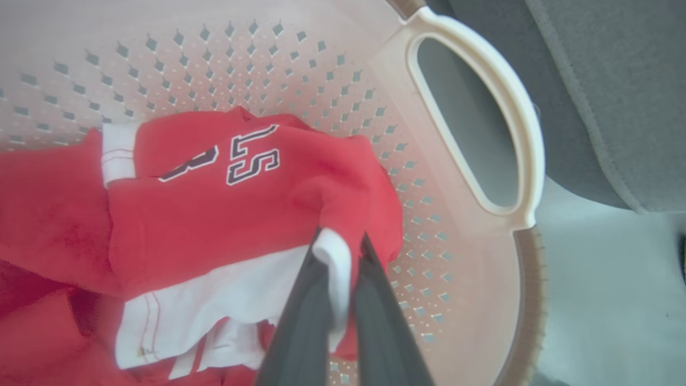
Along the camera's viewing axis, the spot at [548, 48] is 206 millimeters out.
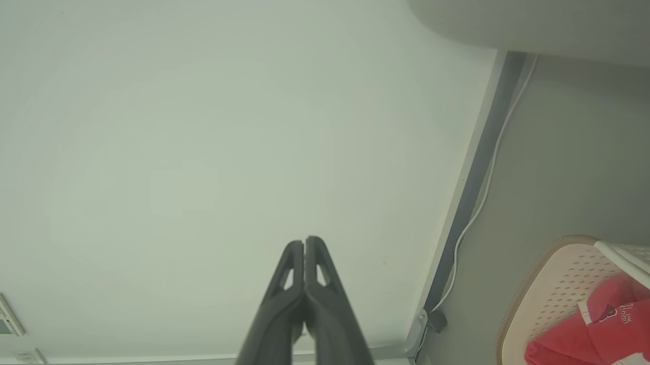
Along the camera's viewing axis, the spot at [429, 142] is 764 millimeters out.
